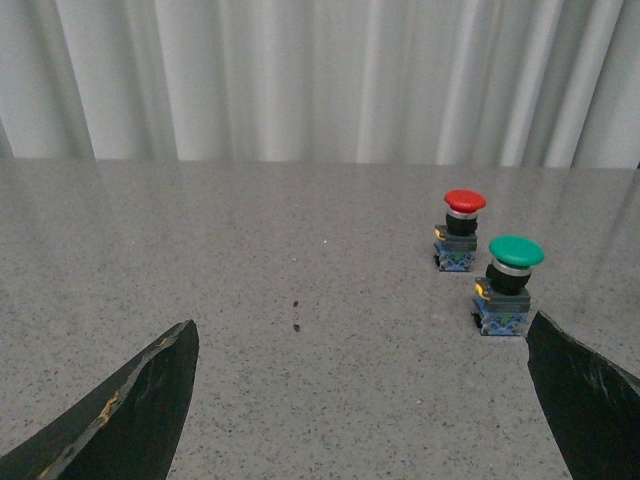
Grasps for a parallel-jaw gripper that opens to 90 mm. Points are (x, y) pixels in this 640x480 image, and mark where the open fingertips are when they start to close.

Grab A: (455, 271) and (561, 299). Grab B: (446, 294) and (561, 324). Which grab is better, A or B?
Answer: A

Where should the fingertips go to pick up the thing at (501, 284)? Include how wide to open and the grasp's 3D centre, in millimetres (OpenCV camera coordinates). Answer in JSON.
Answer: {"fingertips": [[468, 269], [549, 291]], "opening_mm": 60, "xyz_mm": [148, 27, 314]}

